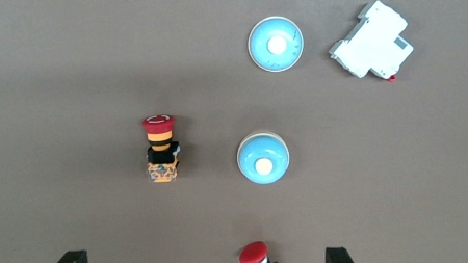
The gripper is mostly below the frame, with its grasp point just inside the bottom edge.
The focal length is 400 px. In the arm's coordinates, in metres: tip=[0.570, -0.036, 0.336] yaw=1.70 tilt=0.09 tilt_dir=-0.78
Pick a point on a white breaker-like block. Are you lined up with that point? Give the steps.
White breaker-like block: at (374, 48)
Spot straight below the gripper: (240, 112)
Offset right in the picture ≈ 0.150 m
Offset up in the picture ≈ 0.076 m
Picture right, in the arm's axes = (cos(yaw), sin(yaw)) = (cos(1.70), sin(1.70)) = (-0.129, 0.992)
Picture up, in the arm's axes = (-sin(yaw), cos(yaw)) = (-0.992, -0.129)
Move = offset right * picture right + offset up * picture up = 0.150 * (-0.129, 0.992) + 0.076 * (-0.992, -0.129) = (-0.095, 0.139) m
Goal = tip + move = (0.570, -0.036) + (-0.095, 0.139) = (0.475, 0.103) m
Distance to move = sqrt((-0.095)^2 + 0.139^2) = 0.168 m
Lined up (within 0.02 m)? 0.168 >= 0.02, so no
